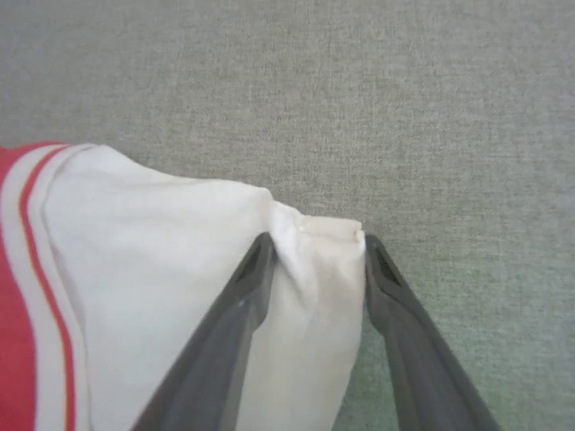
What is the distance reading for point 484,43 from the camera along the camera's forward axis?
0.103m

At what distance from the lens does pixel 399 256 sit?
9.4cm

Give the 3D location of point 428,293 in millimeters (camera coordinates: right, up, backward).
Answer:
(45, -25, -90)

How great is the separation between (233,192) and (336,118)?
47 millimetres

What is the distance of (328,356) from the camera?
0.320 feet

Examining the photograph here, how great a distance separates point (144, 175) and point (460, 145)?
0.390ft

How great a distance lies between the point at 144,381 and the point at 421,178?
121mm

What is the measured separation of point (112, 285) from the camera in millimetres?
117

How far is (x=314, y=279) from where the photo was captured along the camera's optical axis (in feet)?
0.331

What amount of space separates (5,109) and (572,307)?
24.1 centimetres

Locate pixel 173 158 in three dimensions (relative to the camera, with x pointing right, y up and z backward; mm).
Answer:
(-44, 22, -118)

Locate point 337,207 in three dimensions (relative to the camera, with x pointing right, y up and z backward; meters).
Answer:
(0.018, 0.003, -0.101)

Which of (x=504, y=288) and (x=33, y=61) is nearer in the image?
(x=504, y=288)

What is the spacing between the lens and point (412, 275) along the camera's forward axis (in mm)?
92

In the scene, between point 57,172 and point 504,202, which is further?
point 57,172

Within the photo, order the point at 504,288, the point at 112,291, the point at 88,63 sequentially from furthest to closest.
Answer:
the point at 88,63 → the point at 112,291 → the point at 504,288

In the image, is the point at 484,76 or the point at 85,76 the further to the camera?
the point at 85,76

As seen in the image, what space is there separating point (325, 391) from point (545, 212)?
0.091 m

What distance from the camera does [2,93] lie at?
14.6cm

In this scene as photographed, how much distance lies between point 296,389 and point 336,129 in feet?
0.299

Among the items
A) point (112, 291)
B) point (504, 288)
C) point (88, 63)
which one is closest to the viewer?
point (504, 288)

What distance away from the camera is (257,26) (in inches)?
4.90

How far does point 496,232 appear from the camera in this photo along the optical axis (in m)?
0.089
